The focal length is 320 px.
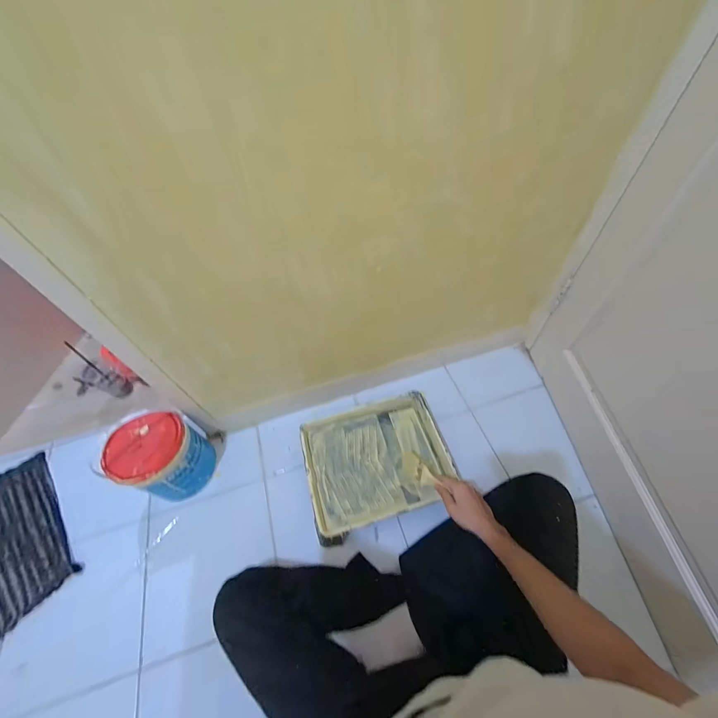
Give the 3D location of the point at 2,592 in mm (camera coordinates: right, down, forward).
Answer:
(-828, 542, 753)

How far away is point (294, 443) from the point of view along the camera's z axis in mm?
906

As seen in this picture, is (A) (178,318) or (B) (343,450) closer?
(A) (178,318)

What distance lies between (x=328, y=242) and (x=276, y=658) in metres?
0.751

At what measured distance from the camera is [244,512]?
812 mm

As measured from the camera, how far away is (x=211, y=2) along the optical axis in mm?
309

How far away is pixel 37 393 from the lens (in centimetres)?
100.4

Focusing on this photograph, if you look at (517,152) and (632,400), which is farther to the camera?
(632,400)

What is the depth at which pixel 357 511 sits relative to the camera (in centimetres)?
75.6

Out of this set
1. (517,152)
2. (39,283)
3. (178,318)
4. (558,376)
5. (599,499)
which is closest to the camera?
(39,283)

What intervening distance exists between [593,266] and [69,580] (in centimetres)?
137.6

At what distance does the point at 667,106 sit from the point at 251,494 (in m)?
1.117

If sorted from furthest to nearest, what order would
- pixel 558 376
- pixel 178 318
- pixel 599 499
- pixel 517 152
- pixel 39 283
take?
pixel 558 376 → pixel 599 499 → pixel 178 318 → pixel 517 152 → pixel 39 283

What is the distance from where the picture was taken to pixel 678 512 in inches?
21.90

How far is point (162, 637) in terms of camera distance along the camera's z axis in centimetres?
68.6

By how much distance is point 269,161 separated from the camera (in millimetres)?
433

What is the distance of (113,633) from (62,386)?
29.02 inches

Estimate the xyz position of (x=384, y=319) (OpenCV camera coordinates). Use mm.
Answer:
(55, -87, 709)

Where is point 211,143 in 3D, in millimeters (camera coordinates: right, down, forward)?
(-182, -265, 399)

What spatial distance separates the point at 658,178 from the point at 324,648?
3.330 ft

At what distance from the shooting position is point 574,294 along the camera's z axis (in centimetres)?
77.0

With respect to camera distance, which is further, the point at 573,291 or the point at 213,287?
the point at 573,291

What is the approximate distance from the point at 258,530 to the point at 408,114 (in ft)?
2.894
